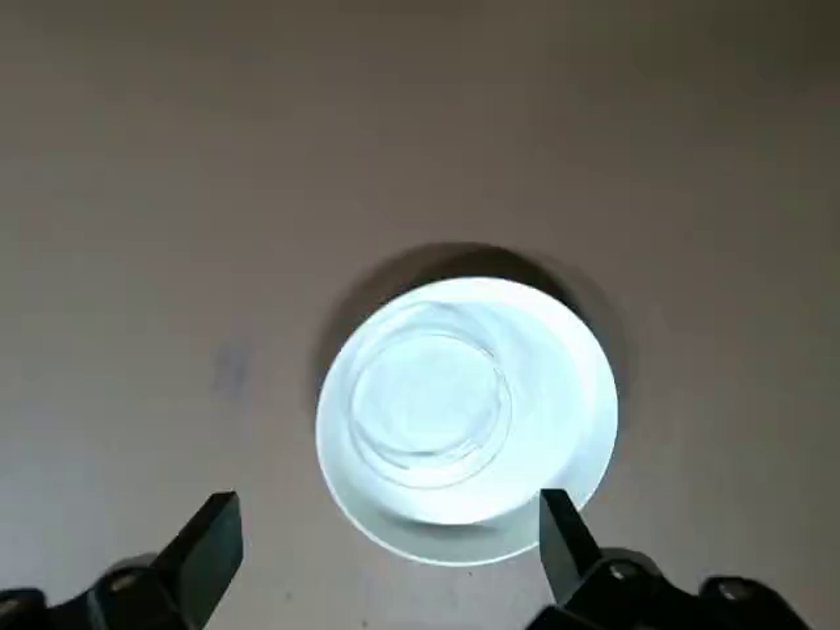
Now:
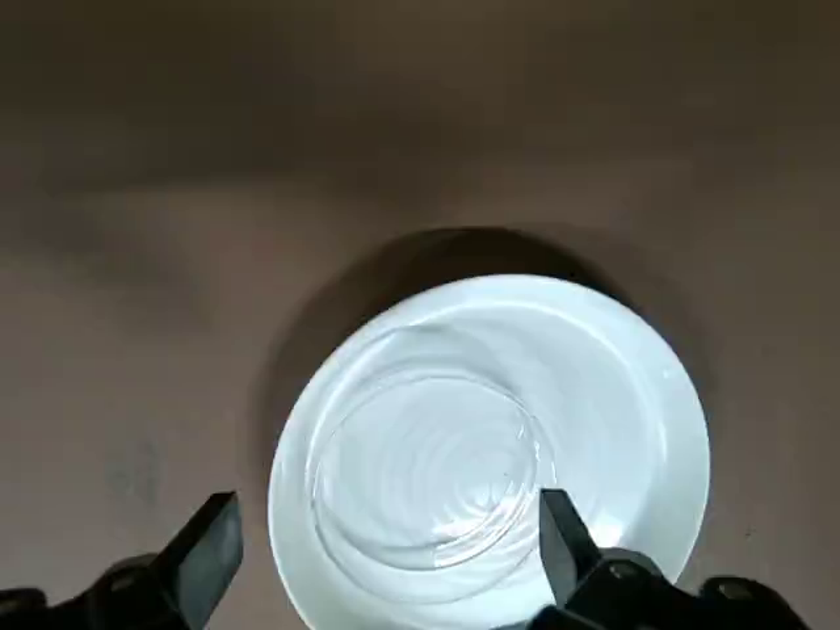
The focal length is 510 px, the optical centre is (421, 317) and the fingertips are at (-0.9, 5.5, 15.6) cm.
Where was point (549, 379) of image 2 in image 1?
[518, 354]
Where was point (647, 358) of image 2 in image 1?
[585, 354]
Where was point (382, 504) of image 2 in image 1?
[392, 420]
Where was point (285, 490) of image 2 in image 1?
[331, 398]
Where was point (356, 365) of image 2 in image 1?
[394, 320]
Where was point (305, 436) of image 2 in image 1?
[351, 361]
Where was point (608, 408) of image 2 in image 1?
[555, 382]
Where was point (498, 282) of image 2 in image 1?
[494, 283]
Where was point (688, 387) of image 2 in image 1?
[610, 377]
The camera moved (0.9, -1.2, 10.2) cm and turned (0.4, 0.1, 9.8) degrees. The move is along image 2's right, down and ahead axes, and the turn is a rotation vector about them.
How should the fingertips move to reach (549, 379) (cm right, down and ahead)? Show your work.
Same point in image 1: (518, 354)
Lens distortion: small
Corrected for the turn = (518, 354) rotated by (-0.4, -0.1, -9.8) degrees = (522, 341)
Parallax in y = 341 - 379 = -38 px
Pixels from centre = 341 - 317 = 24 px
Depth = (focal length × move down - pixels from centre × move ahead) / parallax = (510 × (-1.2) - 24 × 10.2) / (-38) = (-612 - 244.8) / (-38) = -856.8 / (-38) = 22.5 cm
Right of the camera = (x - centre x) × depth / focal length = (549 - 421) × 22.5 / 510 = 5.6 cm
Down from the camera = (y - centre y) × depth / focal length = (379 - 317) × 22.5 / 510 = 2.7 cm
Offset = (right, down, depth) - fingertips = (5.6, 2.7, 22.5) - (-0.9, 5.5, 15.6) = (6.5, -2.8, 6.9) cm
Between the fingers? no
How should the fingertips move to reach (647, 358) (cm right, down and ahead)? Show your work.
Same point in image 1: (585, 354)
Lens distortion: small
Corrected for the turn = (585, 354) rotated by (-0.4, -0.1, -9.8) degrees = (588, 329)
Parallax in x = 588 - 647 = -59 px
Pixels from centre = 588 - 421 = 167 px
Depth = (focal length × move right - pixels from centre × move ahead) / parallax = (510 × 0.9 - 167 × 10.2) / (-59) = (459 - 1703.4) / (-59) = -1244.4 / (-59) = 21.1 cm
Right of the camera = (x - centre x) × depth / focal length = (647 - 421) × 21.1 / 510 = 9.4 cm
Down from the camera = (y - centre y) × depth / focal length = (358 - 317) × 21.1 / 510 = 1.7 cm
Offset = (right, down, depth) - fingertips = (9.4, 1.7, 21.1) - (-0.9, 5.5, 15.6) = (10.3, -3.8, 5.5) cm
Between the fingers? no
